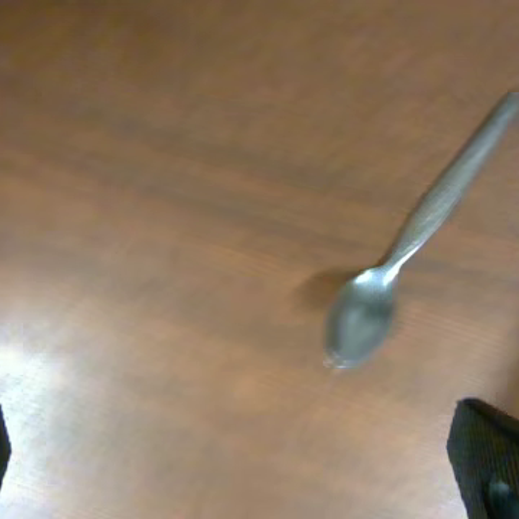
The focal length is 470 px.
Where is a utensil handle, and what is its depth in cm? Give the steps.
Pixel: (443, 195)
Endpoints: (394, 265), (515, 93)
Size in the image = √((515 - 394)² + (265 - 93)²) = 210 px
True size ≈ 8.5 cm
Distance = focal length · true size / size in the image = 470 · 8.5 / 210 = 19.0 cm
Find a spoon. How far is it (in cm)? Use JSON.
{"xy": [361, 316], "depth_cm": 21.4}
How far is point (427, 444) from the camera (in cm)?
21.6
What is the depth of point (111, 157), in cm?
22.9
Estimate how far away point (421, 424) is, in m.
0.215
